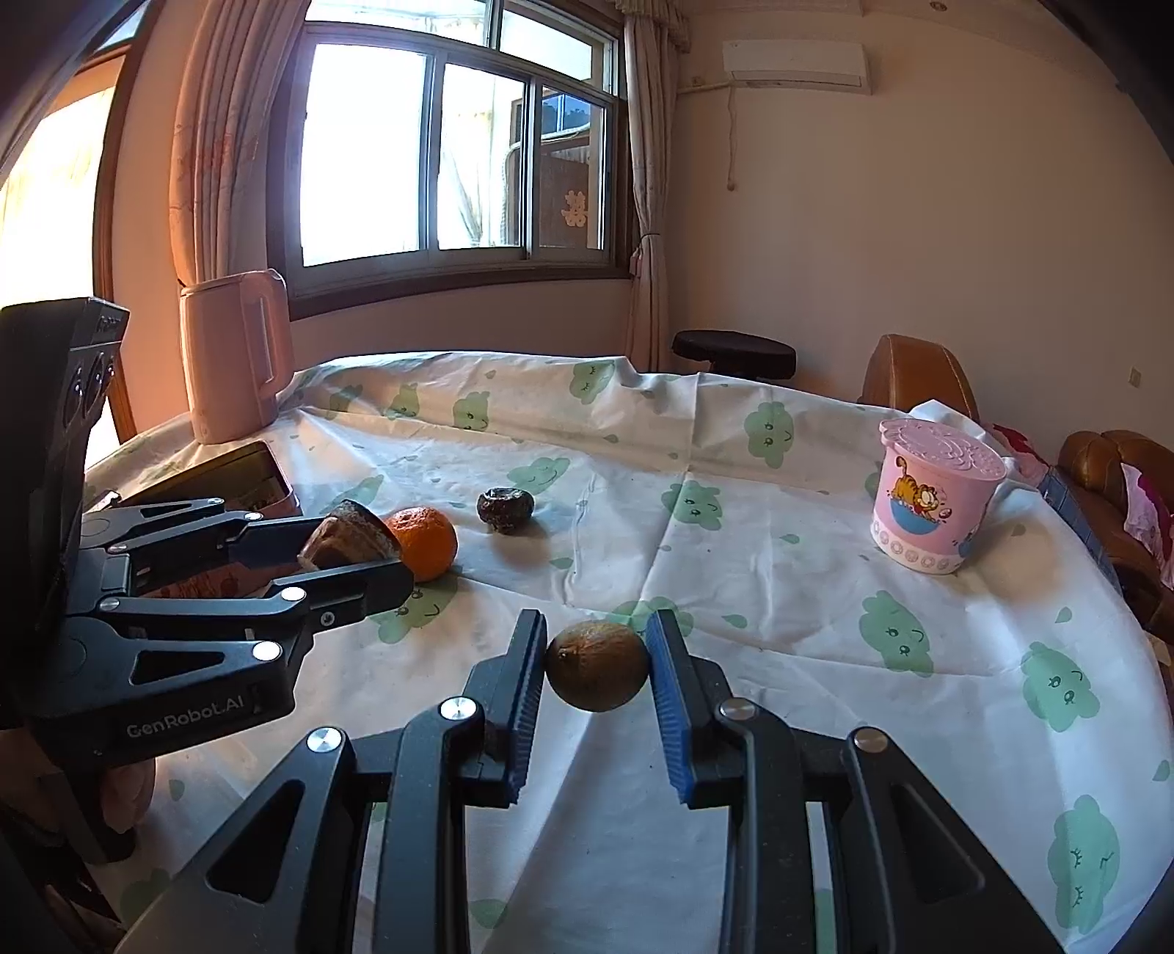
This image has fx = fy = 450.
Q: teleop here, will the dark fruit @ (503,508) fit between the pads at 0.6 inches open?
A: no
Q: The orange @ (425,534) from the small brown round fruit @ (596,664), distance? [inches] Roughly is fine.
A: 6 inches
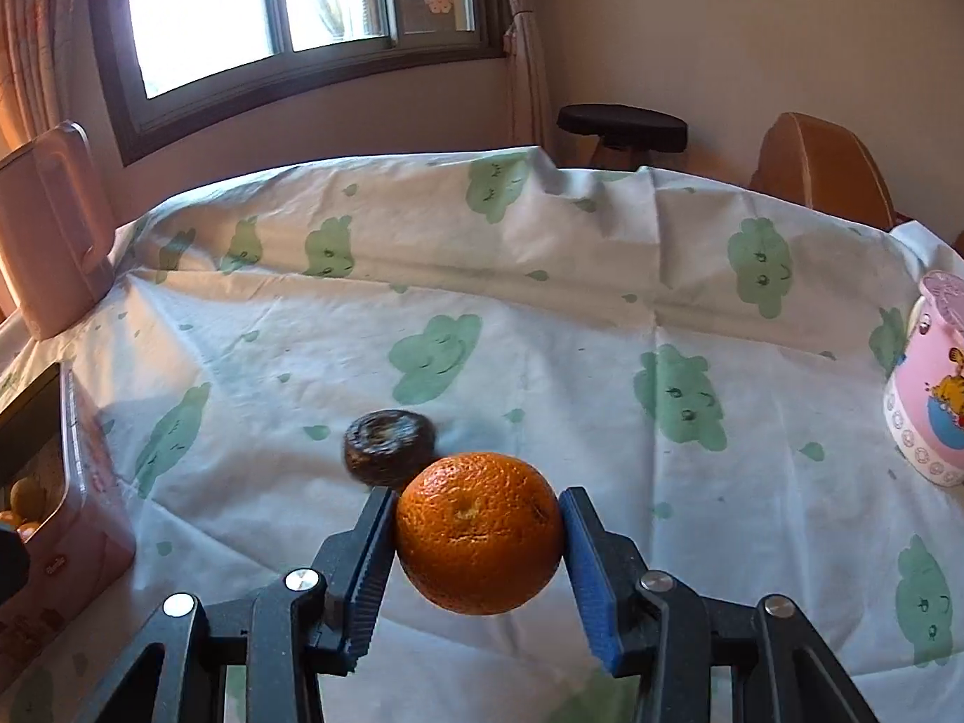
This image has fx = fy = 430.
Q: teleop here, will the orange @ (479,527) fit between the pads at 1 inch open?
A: no
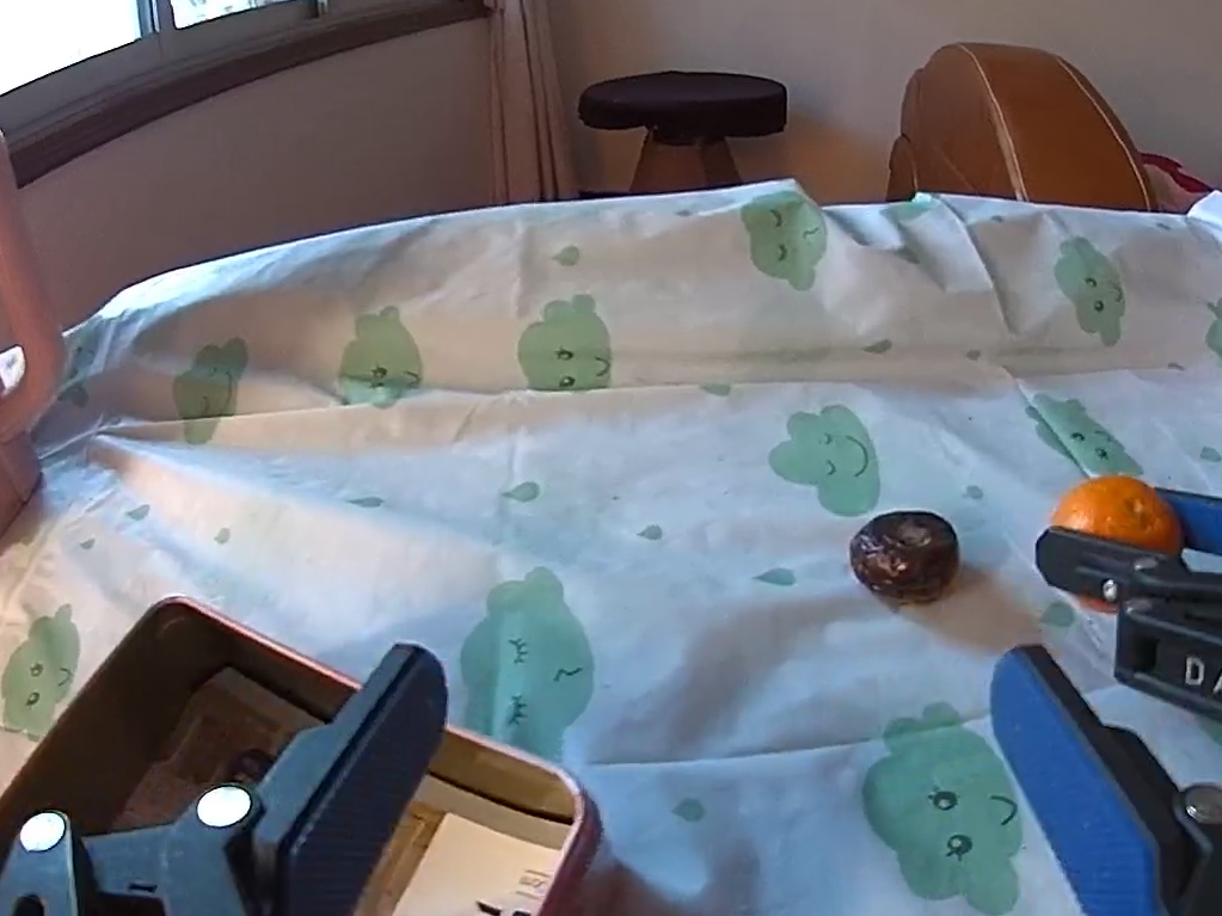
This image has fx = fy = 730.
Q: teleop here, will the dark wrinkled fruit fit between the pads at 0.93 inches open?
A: no
